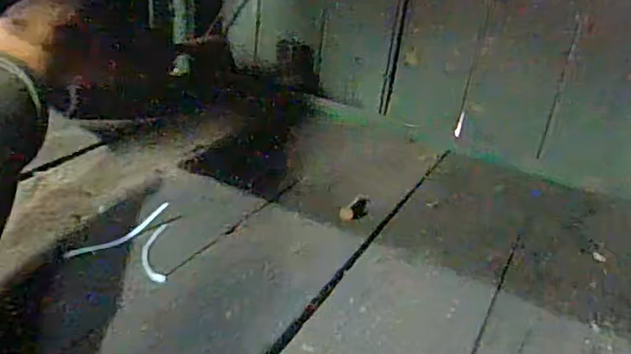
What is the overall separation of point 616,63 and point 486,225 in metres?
0.25

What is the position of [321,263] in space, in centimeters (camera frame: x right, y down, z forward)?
(0.4, 5.9, 38.6)

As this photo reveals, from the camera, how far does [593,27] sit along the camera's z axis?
55.1 cm

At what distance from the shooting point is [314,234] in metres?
0.42

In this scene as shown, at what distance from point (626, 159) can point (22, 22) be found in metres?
0.55

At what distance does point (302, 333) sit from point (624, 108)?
1.395 feet

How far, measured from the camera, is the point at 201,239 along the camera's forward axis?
402 millimetres

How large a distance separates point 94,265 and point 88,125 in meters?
0.25

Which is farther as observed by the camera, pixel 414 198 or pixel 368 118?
pixel 368 118

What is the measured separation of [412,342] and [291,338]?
0.07 m

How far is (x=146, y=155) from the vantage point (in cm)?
52.3

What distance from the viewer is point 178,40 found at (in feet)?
2.31

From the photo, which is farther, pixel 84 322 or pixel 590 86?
pixel 590 86

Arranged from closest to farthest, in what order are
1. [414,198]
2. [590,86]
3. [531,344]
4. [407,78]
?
[531,344] < [414,198] < [590,86] < [407,78]

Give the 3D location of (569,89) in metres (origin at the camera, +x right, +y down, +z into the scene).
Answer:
(0.259, -0.089, 0.581)

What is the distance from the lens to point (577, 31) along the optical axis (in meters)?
0.56

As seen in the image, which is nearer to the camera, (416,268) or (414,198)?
(416,268)

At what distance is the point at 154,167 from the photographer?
505 mm

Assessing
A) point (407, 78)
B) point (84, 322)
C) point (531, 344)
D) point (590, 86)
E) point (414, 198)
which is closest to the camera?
point (84, 322)

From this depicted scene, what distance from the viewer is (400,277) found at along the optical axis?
1.250 ft

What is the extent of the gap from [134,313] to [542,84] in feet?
1.51

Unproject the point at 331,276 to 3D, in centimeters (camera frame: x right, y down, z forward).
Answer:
(1.0, 6.5, 37.3)

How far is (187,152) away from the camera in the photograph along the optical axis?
1.759 feet
